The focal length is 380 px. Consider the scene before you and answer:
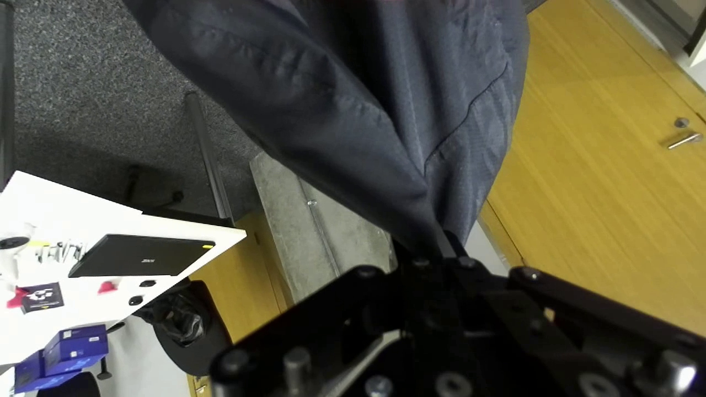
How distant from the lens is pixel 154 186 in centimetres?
211.8

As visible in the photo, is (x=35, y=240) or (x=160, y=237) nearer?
(x=35, y=240)

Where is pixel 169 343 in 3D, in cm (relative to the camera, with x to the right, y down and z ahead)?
(-96.9, 79.4, 205.3)

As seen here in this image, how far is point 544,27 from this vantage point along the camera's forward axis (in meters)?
2.038

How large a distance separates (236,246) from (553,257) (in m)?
2.088

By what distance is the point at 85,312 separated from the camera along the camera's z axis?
4.820 feet

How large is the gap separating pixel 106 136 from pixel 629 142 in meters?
2.386

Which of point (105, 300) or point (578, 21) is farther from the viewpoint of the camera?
point (578, 21)

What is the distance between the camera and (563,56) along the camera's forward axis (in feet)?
6.434

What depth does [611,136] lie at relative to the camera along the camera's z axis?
5.864 feet

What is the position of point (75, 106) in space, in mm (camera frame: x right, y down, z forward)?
(-1086, -368, 1508)

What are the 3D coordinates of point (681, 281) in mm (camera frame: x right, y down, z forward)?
(1379, 345, 1559)

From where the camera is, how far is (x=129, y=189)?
1.956m

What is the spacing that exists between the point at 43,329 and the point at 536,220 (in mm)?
2186

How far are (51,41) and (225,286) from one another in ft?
6.372

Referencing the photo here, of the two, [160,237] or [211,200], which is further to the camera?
[211,200]

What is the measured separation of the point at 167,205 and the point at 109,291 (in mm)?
951

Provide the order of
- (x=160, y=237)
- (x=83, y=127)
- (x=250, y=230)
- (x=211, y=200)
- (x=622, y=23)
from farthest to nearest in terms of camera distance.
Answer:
(x=250, y=230) → (x=211, y=200) → (x=622, y=23) → (x=83, y=127) → (x=160, y=237)

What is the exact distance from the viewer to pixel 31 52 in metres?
1.270

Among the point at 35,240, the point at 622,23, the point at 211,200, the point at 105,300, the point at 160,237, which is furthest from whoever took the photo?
the point at 211,200

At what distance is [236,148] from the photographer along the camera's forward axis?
211.4 cm

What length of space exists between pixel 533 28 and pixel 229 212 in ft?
6.145

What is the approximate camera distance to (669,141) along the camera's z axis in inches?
65.94
